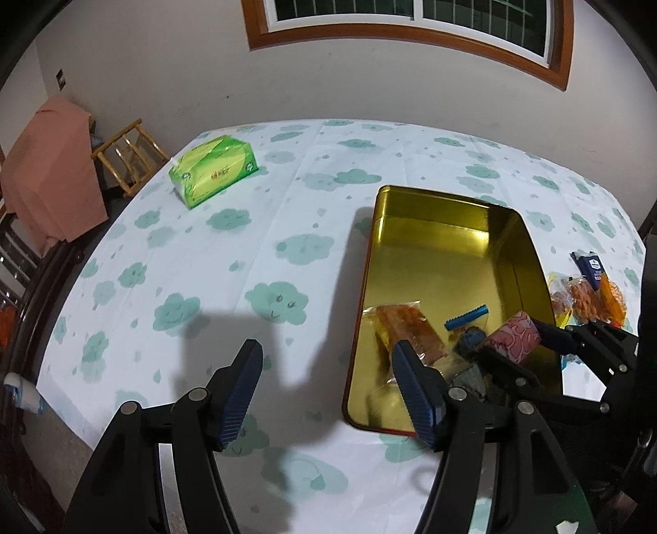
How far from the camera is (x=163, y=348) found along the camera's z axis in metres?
0.218

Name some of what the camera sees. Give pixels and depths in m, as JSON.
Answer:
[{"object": "gold tin", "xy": [505, 246], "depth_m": 0.255}]

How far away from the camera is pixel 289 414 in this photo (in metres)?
0.181

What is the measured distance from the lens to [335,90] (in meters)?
0.918

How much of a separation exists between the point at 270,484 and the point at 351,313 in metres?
0.167

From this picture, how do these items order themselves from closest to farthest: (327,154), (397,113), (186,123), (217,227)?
1. (217,227)
2. (327,154)
3. (397,113)
4. (186,123)

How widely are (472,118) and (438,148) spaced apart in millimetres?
824

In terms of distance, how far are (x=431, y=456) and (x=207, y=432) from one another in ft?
0.566

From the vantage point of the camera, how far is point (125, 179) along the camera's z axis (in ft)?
4.030

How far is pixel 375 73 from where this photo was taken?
819mm

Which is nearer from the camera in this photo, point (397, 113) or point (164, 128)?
point (397, 113)

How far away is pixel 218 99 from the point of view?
0.992m

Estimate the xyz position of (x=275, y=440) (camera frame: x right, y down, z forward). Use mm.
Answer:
(-41, 127, 168)

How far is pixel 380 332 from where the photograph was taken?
200 mm

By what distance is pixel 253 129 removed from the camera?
0.519 meters

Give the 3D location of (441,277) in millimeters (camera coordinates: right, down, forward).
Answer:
(117, -2, 243)

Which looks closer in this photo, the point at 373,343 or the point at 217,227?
the point at 373,343

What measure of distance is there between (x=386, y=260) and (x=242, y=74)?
1.251m
